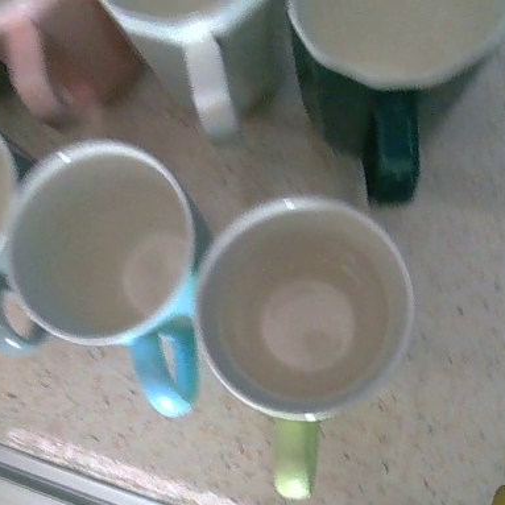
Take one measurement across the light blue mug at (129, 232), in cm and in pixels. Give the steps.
Real size ≈ 7.8 cm
Opposite edges: (88, 344), (157, 161)
Size in the image = √((157 − 88)² + (344 − 161)²) = 196 px
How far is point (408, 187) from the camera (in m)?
0.200
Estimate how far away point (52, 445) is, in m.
0.316
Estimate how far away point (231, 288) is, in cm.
21.8
